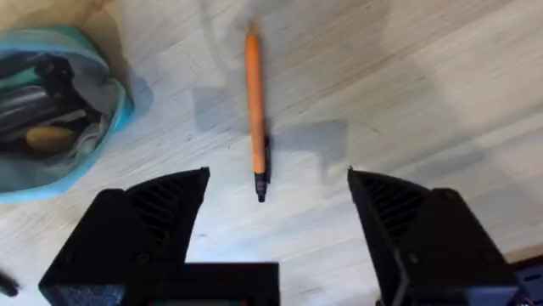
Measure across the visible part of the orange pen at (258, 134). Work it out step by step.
Real size ≈ 15.1 cm
Edge pixels: (250, 24), (263, 201)
Size in the image = √((263 - 250)² + (201 - 24)²) = 177 px
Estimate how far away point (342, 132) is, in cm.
25.7
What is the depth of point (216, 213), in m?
0.308
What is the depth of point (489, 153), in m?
0.257
